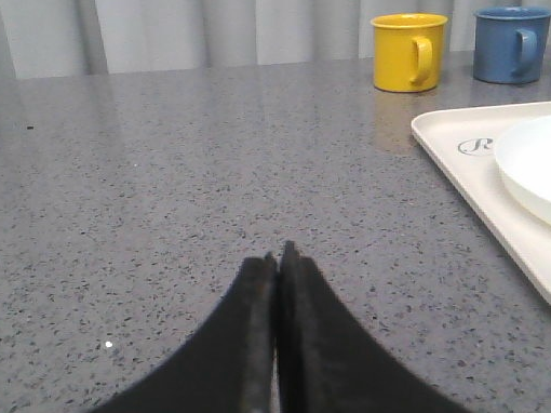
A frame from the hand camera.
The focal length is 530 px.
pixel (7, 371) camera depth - 22 cm
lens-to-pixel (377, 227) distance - 30 cm
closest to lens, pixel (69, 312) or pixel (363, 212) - pixel (69, 312)
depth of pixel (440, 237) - 29 cm
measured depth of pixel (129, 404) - 6 cm
